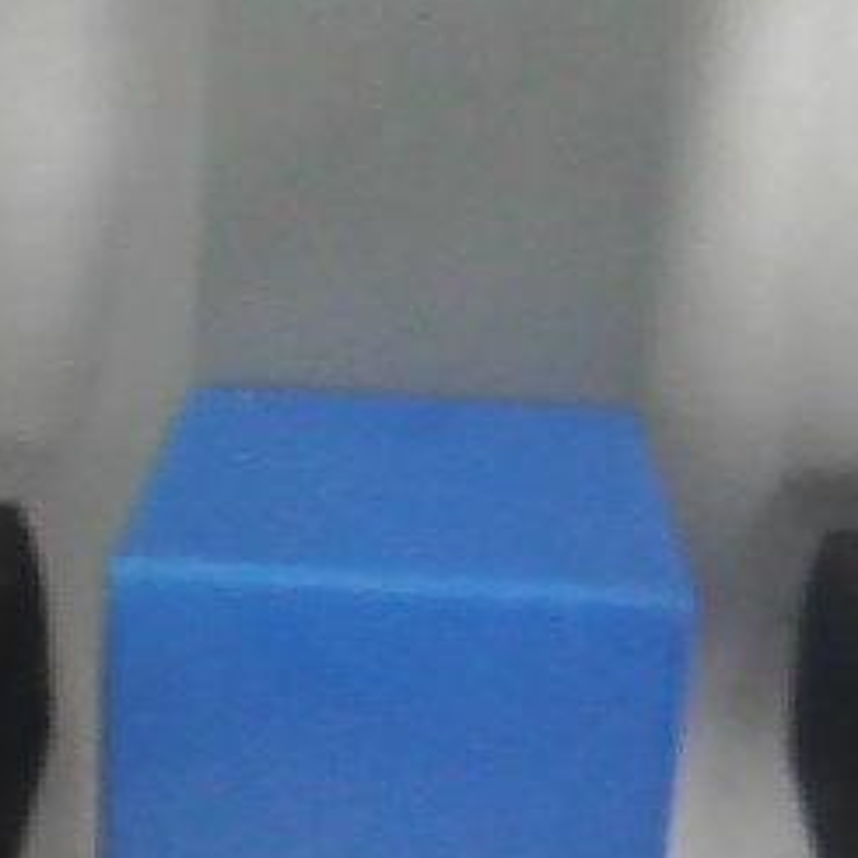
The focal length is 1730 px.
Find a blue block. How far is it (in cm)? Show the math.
Location: (397, 621)
Opposite edges: (108, 727), (674, 760)
Apparent span = √((674 - 108)² + (760 - 727)²) = 567 px
Real span ≈ 3.4 cm
Depth = focal length · real span / apparent span = 1730 · 3.4 / 567 = 10.4 cm
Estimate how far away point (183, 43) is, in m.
0.124
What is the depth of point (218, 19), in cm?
12.4
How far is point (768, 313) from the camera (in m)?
0.127
